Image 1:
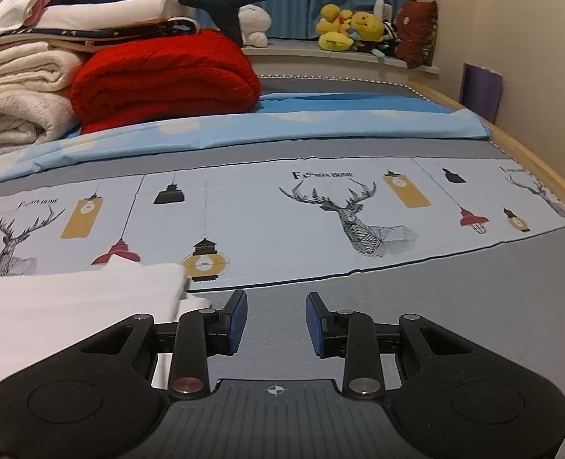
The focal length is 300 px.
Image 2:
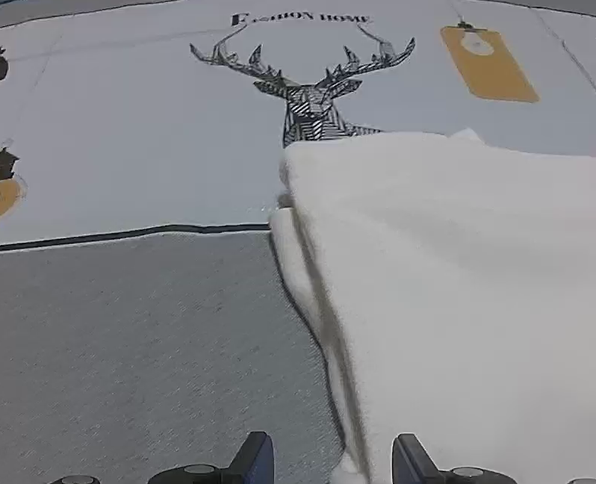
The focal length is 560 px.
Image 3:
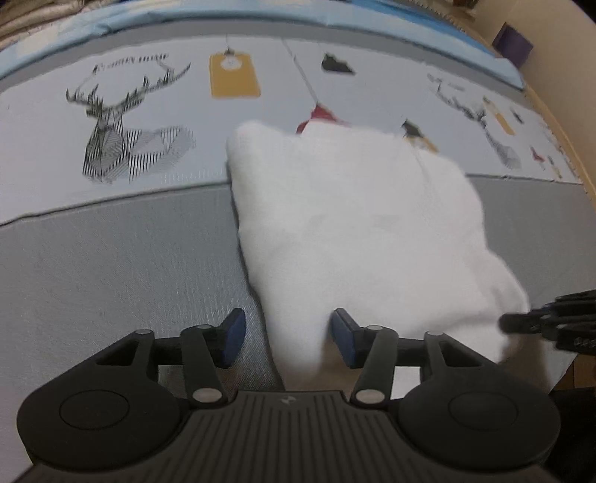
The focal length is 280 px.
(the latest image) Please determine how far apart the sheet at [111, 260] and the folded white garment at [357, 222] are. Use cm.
19.0
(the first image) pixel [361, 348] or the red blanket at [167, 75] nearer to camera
pixel [361, 348]
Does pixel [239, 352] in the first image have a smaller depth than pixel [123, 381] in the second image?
No.
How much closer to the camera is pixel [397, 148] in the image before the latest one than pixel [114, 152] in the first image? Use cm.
31.5
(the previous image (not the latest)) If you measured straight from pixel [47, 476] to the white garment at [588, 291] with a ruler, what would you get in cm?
28.1
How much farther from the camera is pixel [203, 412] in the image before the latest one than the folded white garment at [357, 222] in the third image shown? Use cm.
5.2
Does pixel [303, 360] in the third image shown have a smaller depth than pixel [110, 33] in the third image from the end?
Yes.
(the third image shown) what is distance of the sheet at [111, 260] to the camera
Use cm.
18.7
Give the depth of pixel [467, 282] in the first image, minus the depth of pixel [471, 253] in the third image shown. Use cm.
16.6
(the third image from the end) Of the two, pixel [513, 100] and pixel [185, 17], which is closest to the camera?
pixel [185, 17]
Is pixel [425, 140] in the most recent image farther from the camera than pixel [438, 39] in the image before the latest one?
No.
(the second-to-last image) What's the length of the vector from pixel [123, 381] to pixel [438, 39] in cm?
38.5
